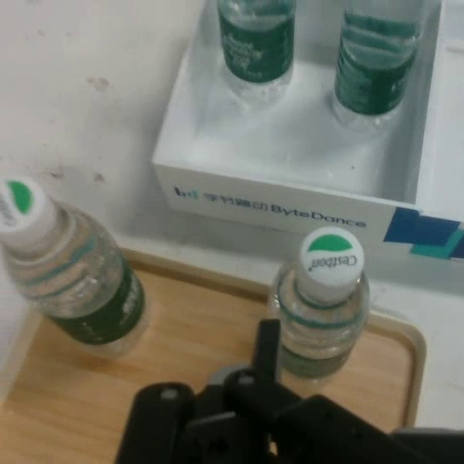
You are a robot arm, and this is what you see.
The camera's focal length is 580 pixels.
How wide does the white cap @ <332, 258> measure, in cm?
3.1 centimeters
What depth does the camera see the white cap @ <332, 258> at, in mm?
279 millimeters
